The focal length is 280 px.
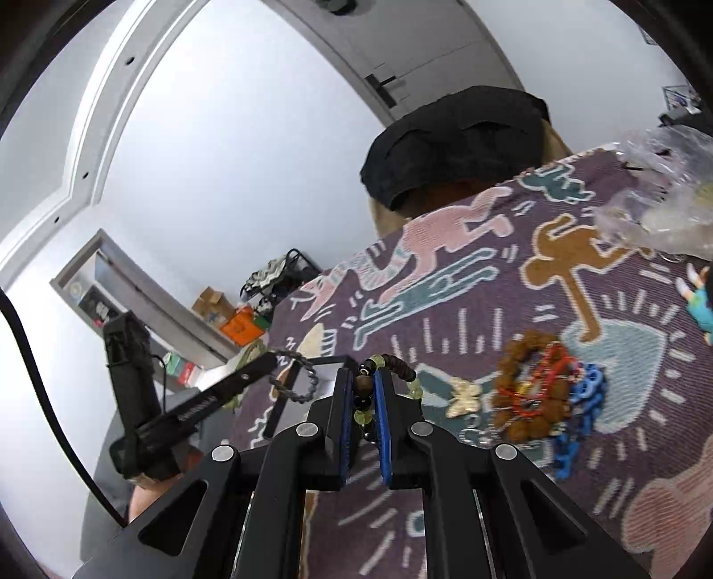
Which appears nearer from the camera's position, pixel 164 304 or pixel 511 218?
pixel 511 218

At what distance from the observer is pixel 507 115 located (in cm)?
41.3

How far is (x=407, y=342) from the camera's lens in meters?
0.342

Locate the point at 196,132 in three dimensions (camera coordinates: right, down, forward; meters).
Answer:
(-1.136, -1.205, 1.359)

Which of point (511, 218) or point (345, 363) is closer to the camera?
point (345, 363)

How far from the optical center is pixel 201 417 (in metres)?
0.164

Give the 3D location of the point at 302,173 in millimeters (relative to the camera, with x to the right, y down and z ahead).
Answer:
(-378, -863, 1604)

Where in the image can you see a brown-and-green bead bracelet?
[392,370]

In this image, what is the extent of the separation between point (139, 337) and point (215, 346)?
293.6cm

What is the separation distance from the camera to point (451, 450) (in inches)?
2.70

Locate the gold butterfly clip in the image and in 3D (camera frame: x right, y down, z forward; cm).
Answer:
[464, 399], at (9.7, 8.7, 23.7)

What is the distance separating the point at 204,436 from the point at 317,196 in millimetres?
1668

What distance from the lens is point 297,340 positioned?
20.60 inches

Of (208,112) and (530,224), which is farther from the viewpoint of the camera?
(208,112)

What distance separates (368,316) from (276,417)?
0.671 ft

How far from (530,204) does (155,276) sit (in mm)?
3188

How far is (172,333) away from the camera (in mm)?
2586

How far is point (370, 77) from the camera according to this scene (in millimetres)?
1129

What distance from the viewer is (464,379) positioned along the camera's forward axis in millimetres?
257
